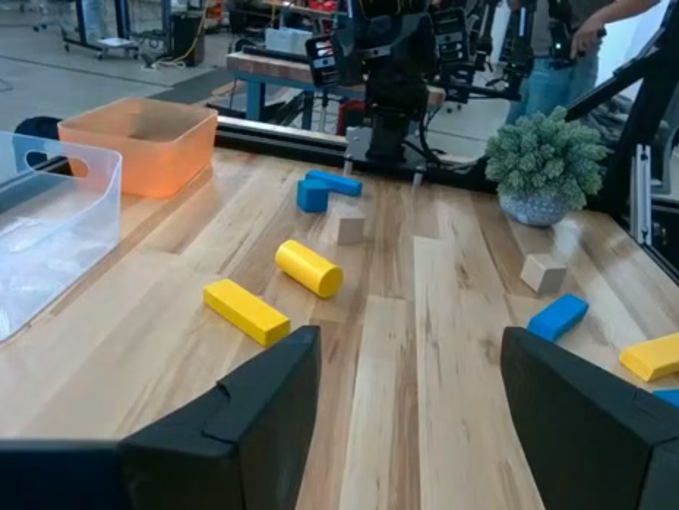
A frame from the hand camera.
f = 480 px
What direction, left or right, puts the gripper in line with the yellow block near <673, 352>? right
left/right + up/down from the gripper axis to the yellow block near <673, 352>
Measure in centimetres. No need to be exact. 24 cm to the right / 15 cm down
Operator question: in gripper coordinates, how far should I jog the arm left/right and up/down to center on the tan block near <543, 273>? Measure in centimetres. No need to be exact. 16 cm to the right / 11 cm down
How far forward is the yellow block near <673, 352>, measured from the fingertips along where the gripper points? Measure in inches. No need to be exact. roughly 10 in
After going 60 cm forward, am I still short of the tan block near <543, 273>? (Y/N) N
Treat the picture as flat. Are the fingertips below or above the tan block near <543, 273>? below
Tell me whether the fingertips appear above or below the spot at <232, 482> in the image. above
